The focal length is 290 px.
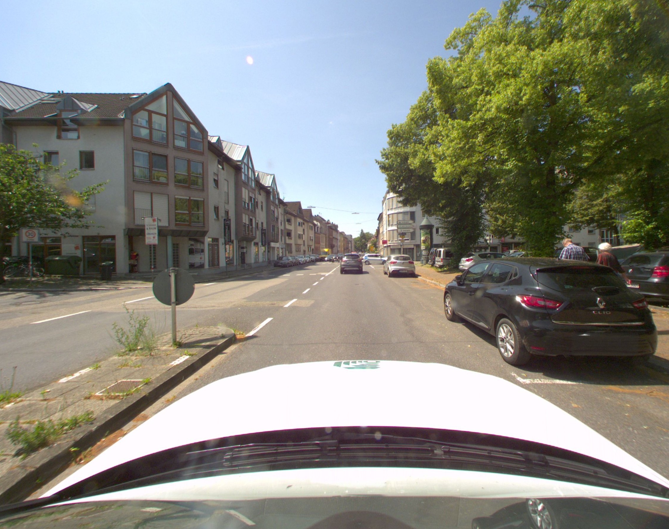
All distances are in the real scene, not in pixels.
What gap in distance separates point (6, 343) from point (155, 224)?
1319cm

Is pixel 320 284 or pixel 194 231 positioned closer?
pixel 320 284

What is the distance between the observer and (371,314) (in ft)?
24.3

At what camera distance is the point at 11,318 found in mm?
8904

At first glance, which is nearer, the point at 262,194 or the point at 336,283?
the point at 336,283

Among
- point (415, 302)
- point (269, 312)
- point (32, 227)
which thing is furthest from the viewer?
point (32, 227)

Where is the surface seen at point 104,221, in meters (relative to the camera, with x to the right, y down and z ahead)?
(-15.33, -2.89, 20.18)

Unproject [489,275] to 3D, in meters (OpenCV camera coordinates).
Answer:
(2.60, 0.17, 4.65)

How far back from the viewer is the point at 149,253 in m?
22.1

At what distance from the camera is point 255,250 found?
37.1 meters

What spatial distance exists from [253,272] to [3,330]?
68.7ft

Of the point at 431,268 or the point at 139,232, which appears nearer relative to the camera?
the point at 139,232

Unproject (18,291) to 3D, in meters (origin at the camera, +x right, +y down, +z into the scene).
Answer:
(-14.11, 1.13, 13.93)

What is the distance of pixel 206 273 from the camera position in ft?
78.9

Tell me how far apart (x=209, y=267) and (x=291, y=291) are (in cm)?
1519

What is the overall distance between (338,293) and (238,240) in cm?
2227

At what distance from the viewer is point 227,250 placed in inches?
1124

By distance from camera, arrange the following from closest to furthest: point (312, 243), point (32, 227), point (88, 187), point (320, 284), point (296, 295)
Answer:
point (296, 295) → point (320, 284) → point (32, 227) → point (88, 187) → point (312, 243)

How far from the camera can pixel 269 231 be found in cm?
4240

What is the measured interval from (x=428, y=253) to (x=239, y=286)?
73.9 ft

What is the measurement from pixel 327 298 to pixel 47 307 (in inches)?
376

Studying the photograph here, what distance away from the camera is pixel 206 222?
22632mm

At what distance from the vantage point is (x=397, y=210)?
47480mm
